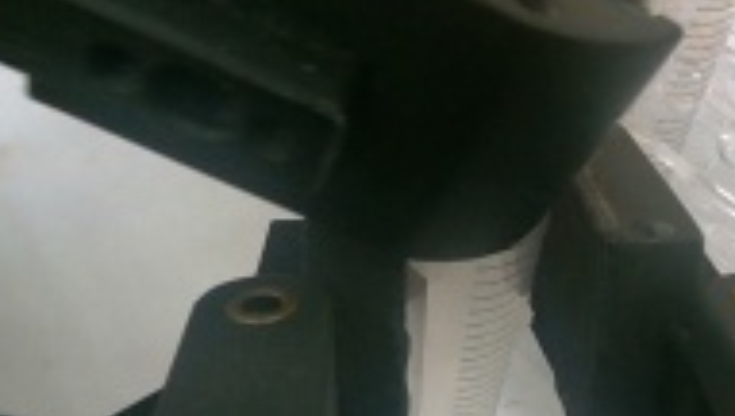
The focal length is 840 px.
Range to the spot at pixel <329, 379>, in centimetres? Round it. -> 6 cm
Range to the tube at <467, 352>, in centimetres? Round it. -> 10 cm
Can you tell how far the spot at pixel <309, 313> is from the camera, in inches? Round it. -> 3 in
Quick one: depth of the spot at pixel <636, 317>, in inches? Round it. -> 3 in
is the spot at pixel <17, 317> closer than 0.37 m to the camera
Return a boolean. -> true
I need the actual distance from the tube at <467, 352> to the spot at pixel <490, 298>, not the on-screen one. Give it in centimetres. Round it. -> 1 cm
